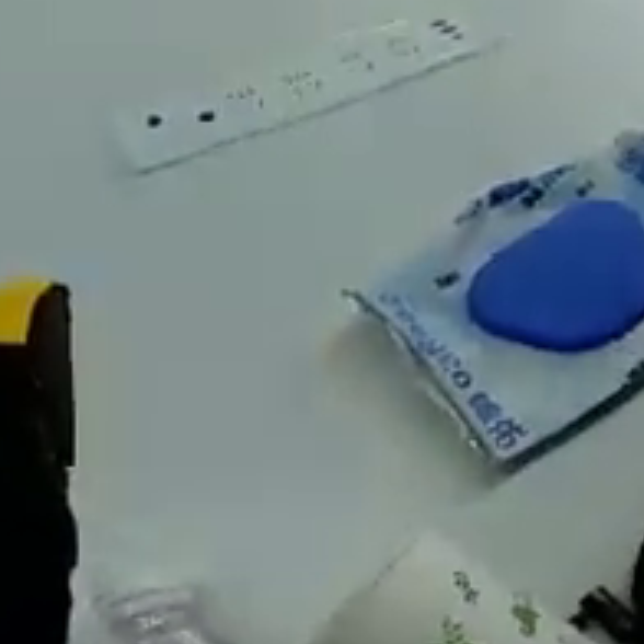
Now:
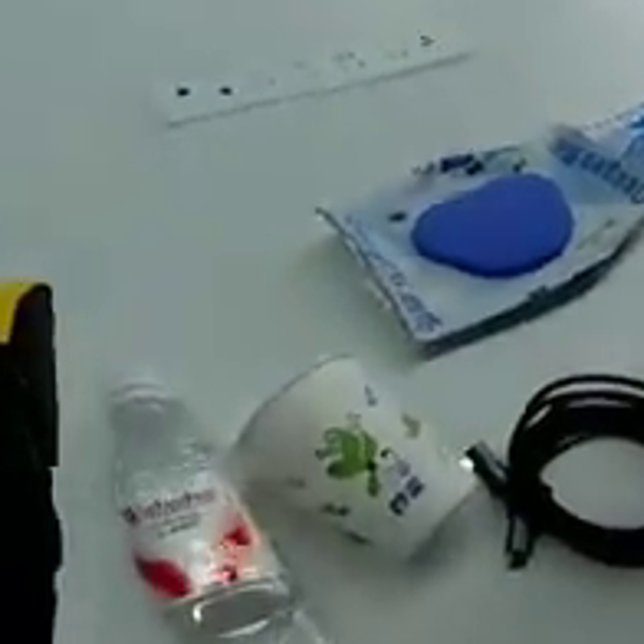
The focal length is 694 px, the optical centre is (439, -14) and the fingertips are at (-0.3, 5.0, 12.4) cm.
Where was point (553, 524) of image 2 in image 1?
out of view
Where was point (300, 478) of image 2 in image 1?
out of view
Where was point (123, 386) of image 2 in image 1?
[130, 590]
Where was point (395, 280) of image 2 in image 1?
[459, 380]
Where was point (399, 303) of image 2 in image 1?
[467, 411]
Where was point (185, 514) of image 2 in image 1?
out of view
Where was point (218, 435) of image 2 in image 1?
[272, 641]
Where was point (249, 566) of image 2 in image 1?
out of view
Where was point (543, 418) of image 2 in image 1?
out of view
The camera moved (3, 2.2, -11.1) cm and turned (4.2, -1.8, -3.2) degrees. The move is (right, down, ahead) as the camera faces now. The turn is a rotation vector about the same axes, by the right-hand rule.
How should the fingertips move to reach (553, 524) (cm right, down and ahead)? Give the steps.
Match in image 1: out of view, so can't triangulate
Depth by eye ≈ 22.7 cm
Right of the camera ≈ 4.9 cm
Down from the camera ≈ 22.9 cm
Offset = (right, down, depth) - fingertips = (4.9, 22.9, 22.7) - (-0.3, 5.0, 12.4) = (5.2, 17.9, 10.3) cm
Would closing now pinch that exact spot? no
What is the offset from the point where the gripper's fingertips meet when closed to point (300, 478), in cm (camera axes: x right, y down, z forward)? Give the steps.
Match in image 1: out of view, so can't triangulate
Depth by eye ≈ 21.0 cm
Right of the camera ≈ -5.3 cm
Down from the camera ≈ 18.6 cm
Offset = (right, down, depth) - fingertips = (-5.3, 18.6, 21.0) - (-0.3, 5.0, 12.4) = (-5.0, 13.6, 8.6) cm
Would closing now pinch that exact spot? no
